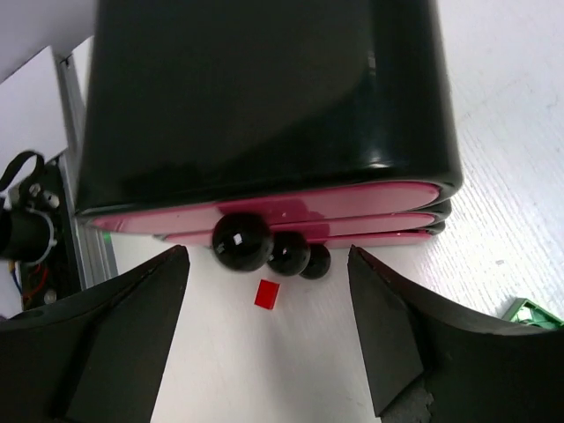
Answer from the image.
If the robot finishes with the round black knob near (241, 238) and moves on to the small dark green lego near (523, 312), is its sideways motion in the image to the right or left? right
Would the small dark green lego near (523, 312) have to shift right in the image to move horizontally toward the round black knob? no
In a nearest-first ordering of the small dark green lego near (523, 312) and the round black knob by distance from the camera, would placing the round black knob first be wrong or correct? correct
